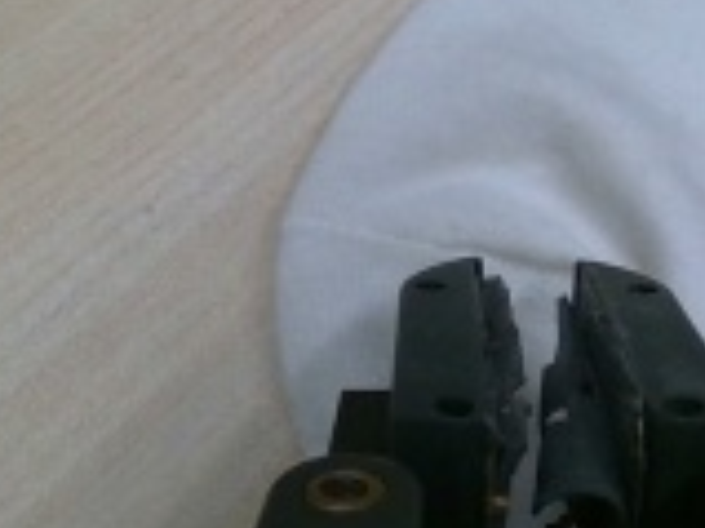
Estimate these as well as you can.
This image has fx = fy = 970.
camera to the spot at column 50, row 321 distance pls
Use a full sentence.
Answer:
The spot at column 50, row 321 sits 12 cm from the camera.
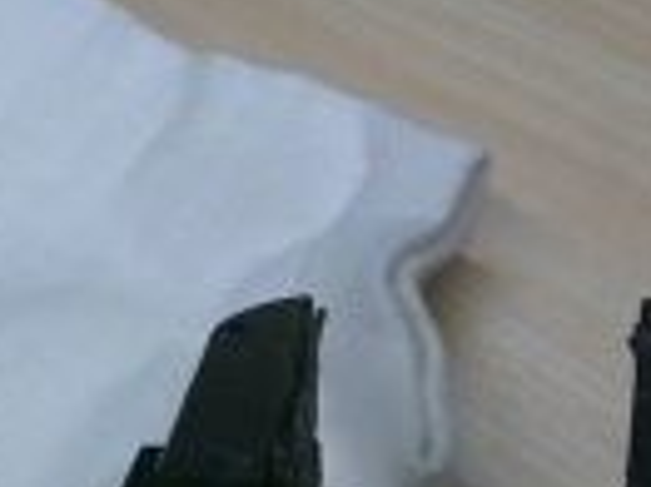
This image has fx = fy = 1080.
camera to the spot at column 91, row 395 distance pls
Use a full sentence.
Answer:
The spot at column 91, row 395 sits 16 cm from the camera.
